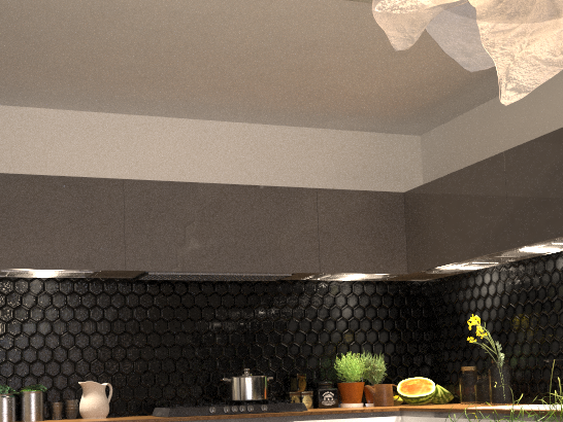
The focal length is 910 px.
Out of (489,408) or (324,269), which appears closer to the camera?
(489,408)

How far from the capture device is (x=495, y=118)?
5646 millimetres

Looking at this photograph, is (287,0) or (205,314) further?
(205,314)

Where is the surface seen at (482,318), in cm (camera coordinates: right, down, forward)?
(123, 66, 562)

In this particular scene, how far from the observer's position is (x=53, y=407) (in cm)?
504

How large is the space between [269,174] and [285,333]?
103 cm

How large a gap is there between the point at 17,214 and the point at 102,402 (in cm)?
116

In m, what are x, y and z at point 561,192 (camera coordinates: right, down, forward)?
(1.35, -0.08, 4.51)

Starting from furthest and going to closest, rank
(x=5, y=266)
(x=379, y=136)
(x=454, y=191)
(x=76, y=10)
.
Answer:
(x=379, y=136), (x=454, y=191), (x=5, y=266), (x=76, y=10)

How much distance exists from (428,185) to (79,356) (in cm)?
233

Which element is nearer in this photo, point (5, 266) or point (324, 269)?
point (5, 266)

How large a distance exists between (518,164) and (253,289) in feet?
5.95

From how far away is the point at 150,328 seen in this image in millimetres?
5420

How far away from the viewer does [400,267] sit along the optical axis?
5.77 metres

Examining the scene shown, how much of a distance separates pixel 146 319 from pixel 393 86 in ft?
6.51

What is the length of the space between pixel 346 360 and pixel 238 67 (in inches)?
81.9

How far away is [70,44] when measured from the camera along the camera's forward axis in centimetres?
450

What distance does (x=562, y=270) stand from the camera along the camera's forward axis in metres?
4.98

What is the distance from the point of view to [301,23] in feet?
14.4

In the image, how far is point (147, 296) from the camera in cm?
546

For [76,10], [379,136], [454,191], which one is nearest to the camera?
[76,10]

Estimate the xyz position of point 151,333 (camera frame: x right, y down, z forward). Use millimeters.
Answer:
(-784, 738, 5417)

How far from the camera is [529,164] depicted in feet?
15.6
